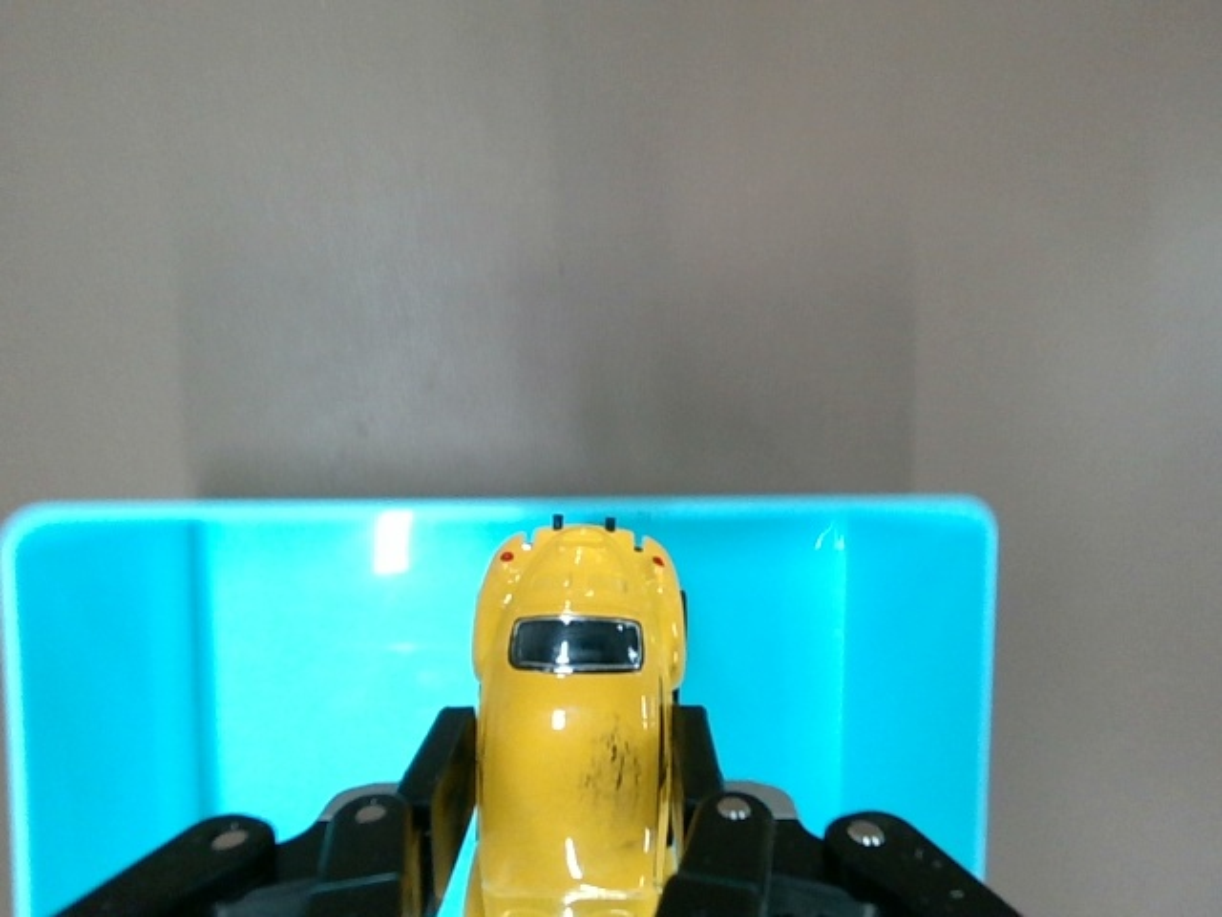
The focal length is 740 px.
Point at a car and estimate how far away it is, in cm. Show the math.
Position in the image: (579, 639)
Endpoints: (477, 716), (670, 722)
Apparent span = sqrt((670 - 477)**2 + (722 - 716)**2) = 193 px
Actual span ~ 3.8 cm
Distance = focal length * actual span / apparent span = 740 * 3.8 / 193 = 14.6 cm
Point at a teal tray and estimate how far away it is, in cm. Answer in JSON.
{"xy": [214, 658], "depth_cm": 32.1}
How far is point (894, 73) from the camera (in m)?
0.347
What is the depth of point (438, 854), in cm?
12.9
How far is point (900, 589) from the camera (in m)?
0.306
